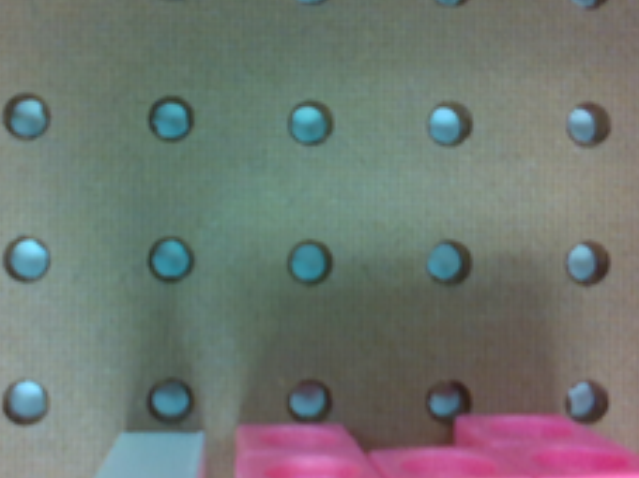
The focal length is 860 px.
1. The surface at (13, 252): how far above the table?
0 mm
